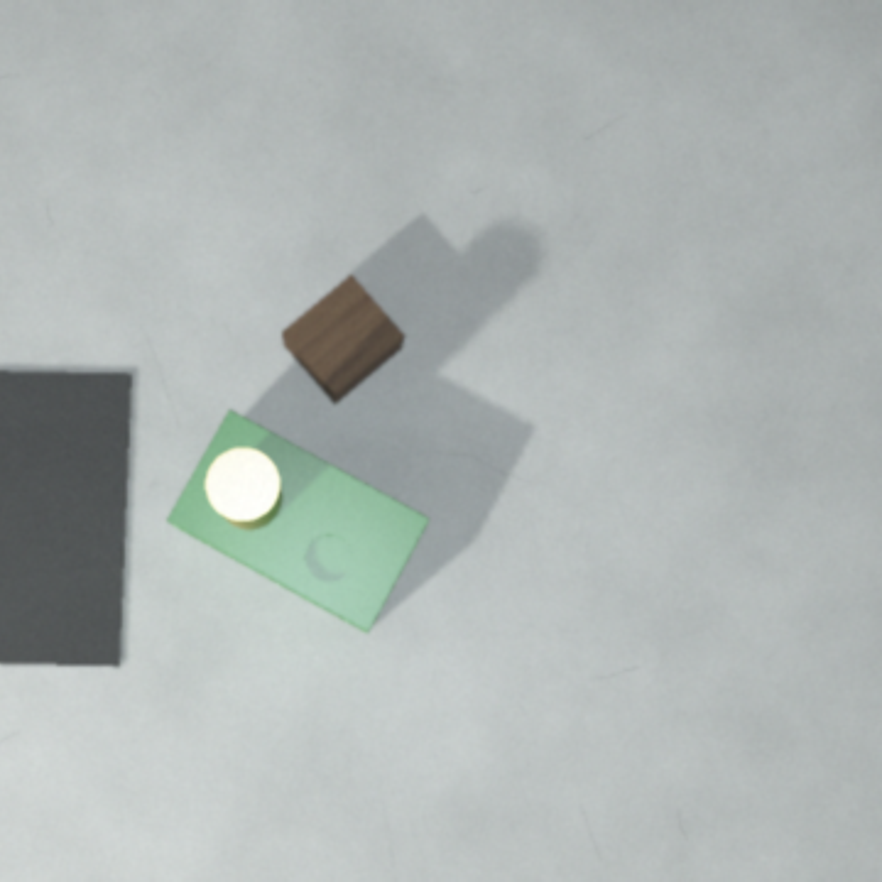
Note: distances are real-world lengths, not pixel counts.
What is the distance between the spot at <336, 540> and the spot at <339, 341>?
7 centimetres
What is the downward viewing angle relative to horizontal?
81 deg
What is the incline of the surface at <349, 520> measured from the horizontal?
1 deg
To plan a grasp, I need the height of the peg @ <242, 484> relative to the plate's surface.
4 centimetres
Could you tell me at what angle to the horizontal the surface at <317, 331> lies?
0 deg
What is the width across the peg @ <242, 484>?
2 centimetres
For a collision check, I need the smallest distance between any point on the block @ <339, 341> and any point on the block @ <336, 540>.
2 centimetres
